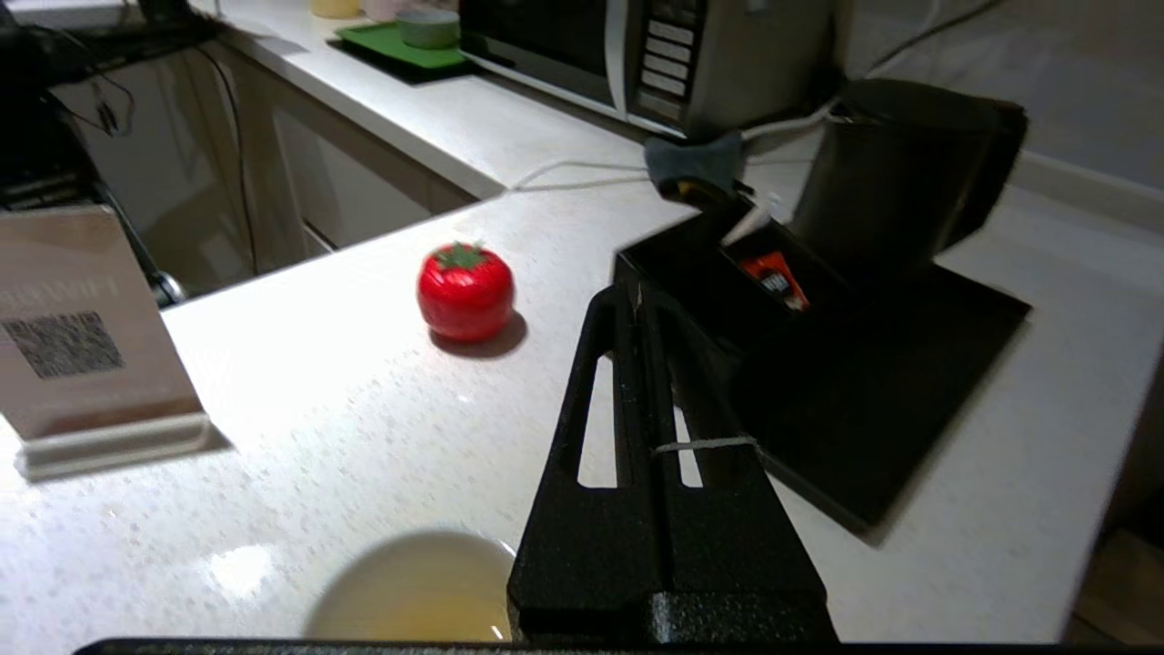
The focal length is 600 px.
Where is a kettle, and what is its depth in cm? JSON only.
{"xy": [923, 142], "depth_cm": 42.5}
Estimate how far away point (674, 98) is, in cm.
74.2
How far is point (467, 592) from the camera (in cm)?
24.8
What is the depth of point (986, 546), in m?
0.37
